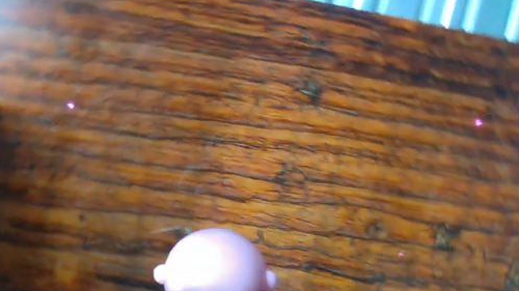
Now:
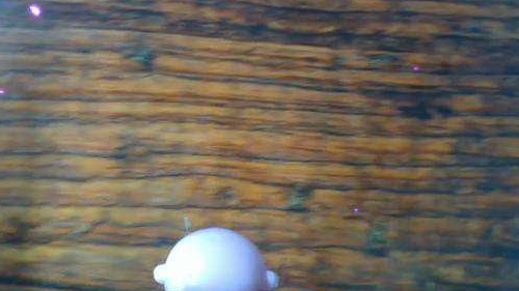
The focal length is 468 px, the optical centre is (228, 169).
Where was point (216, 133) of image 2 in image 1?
[371, 167]
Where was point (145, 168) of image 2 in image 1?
[302, 194]
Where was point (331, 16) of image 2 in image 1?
[489, 71]
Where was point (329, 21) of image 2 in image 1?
[486, 75]
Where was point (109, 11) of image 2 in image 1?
[286, 47]
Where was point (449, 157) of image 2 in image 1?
out of view
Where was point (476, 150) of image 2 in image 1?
out of view
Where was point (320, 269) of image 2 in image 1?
out of view
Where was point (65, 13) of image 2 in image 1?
[247, 46]
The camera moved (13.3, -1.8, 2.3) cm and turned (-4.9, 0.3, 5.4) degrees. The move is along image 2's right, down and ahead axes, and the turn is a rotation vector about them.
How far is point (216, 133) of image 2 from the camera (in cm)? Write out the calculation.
Match in image 1: (371, 167)
Lens distortion: small
With the camera's turn undone = (371, 167) rotated by (4.9, -0.3, -5.4) degrees = (366, 114)
Disparity in x = 366 - 216 = 150 px
Pixels from centre = 366 - 228 = 138 px
Depth = (focal length * move right - pixels from centre * move ahead) / disparity = (468 * 13.3 - 138 * 2.3) / 150 = (6224.4 - 317.4) / 150 = 5907 / 150 = 39.4 cm
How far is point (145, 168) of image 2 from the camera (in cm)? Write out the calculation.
Match in image 1: (302, 194)
Lens distortion: small
With the camera's turn undone = (302, 194) rotated by (4.9, -0.3, -5.4) degrees = (300, 147)
Disparity in x = 300 - 145 = 155 px
Pixels from centre = 300 - 228 = 72 px
Depth = (focal length * move right - pixels from centre * move ahead) / disparity = (468 * 13.3 - 72 * 2.3) / 155 = (6224.4 - 165.6) / 155 = 6058.8 / 155 = 39.1 cm
